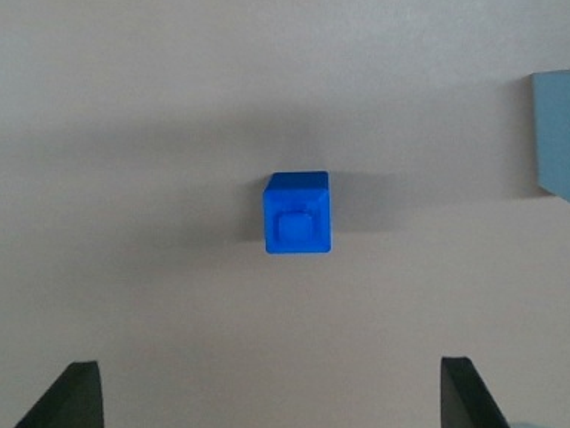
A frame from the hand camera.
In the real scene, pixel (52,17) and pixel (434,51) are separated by 0.30 m, point to point.
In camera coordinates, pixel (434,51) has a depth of 0.43 m.
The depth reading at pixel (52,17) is 0.44 m.
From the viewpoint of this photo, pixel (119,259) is 0.49 m away.
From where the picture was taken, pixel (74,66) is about 0.45 m away.
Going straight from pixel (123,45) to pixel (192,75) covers 0.06 m.
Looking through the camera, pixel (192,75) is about 0.45 m away.
